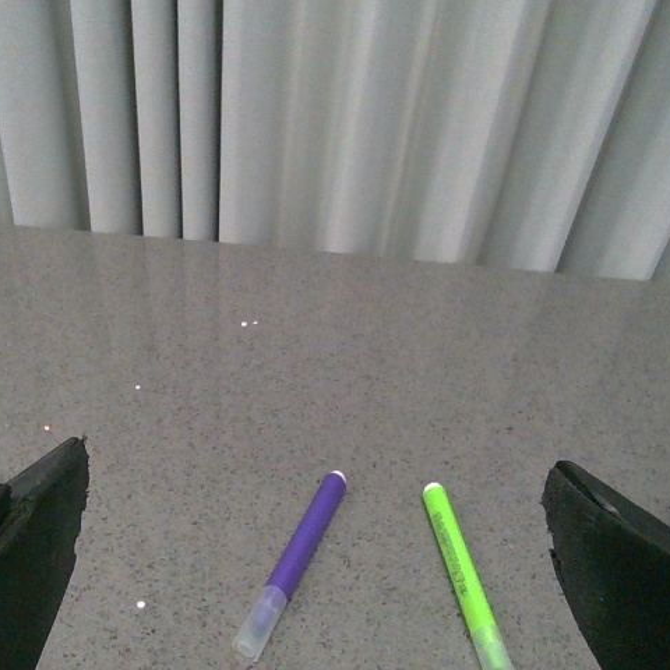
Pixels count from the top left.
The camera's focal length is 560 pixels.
Question: If the wrist camera were rolled a full turn about its viewing axis before the shot, which side of the purple pen at (x=253, y=635) would the green marker at (x=466, y=585) appear on, left or right?
A: right
B: left
Answer: A

Question: If the green marker at (x=466, y=585) were knocked directly away from the purple pen at (x=253, y=635), would it slide toward the right or left edge of the picture?
A: left
B: right
Answer: B

